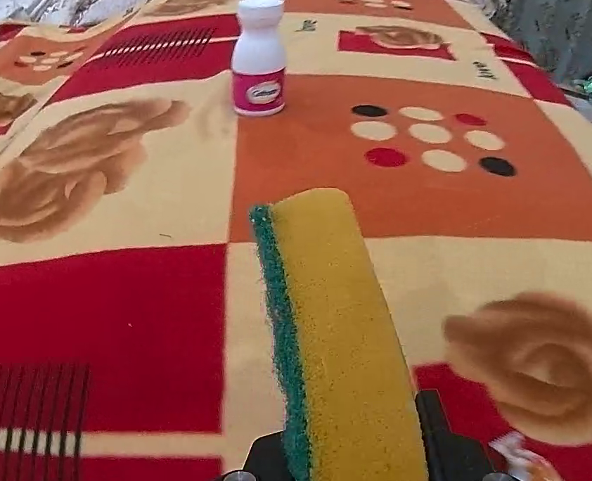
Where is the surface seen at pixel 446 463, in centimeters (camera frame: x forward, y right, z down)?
(7.5, 2.9, 4.4)

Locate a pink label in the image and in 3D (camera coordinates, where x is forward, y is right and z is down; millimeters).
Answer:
(259, 91), at (371, -35, -133)

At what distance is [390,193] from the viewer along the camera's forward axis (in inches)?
12.22

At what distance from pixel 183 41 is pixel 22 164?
290 mm

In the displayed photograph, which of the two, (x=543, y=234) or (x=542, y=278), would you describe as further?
(x=543, y=234)

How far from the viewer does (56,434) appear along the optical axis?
18.3 cm

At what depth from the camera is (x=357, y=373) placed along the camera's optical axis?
3.37 inches

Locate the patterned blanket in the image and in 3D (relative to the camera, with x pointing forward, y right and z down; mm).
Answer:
[106,318], at (234, -112, 42)

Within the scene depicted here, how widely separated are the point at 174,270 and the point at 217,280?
3.0 centimetres

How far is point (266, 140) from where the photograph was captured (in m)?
0.354

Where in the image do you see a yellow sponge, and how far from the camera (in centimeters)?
[345, 361], 8.7 centimeters

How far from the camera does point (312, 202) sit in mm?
115

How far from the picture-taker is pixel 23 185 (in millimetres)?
324

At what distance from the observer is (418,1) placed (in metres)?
0.760

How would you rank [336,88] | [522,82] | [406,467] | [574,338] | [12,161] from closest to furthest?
[406,467] < [574,338] < [12,161] < [336,88] < [522,82]

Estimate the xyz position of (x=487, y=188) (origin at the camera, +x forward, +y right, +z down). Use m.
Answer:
(0.322, 0.151, -0.045)

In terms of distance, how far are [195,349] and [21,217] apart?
19.9cm

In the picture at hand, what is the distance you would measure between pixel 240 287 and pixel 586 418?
8.42 inches

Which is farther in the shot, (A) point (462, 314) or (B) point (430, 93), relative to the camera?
(B) point (430, 93)

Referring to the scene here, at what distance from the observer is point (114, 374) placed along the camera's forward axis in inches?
8.25
